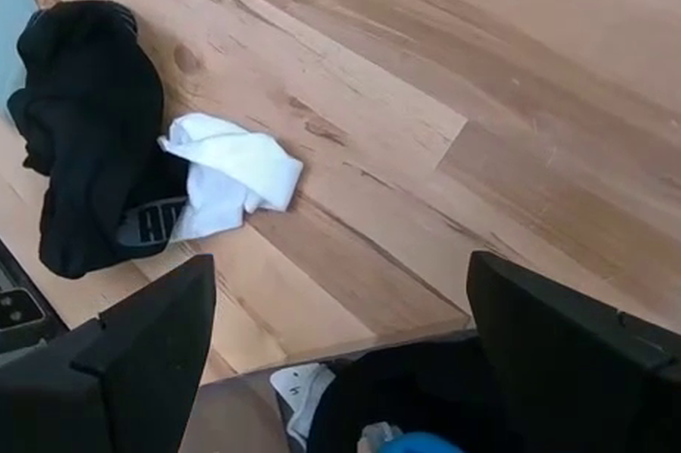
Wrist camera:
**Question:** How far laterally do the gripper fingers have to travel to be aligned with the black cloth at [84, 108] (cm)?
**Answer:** left 17.1 centimeters

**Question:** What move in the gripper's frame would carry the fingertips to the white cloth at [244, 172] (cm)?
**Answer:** left 5.0 centimeters, then down 4.2 centimeters, then forward 19.5 centimeters

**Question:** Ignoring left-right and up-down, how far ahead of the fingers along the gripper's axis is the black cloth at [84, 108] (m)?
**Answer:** approx. 0.247 meters

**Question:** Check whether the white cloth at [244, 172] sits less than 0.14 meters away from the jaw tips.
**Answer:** no

